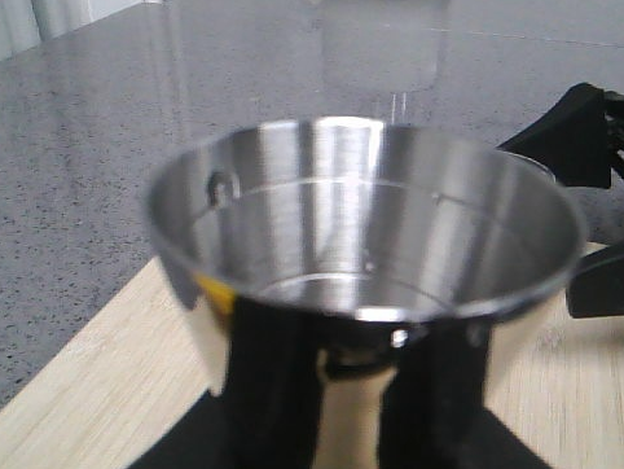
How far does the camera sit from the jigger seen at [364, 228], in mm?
116 mm.
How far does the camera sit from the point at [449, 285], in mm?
118 mm.
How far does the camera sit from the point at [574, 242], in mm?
86 mm.
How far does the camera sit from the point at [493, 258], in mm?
105 mm.
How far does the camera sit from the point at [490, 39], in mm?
720 mm.
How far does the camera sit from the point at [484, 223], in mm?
106 mm.
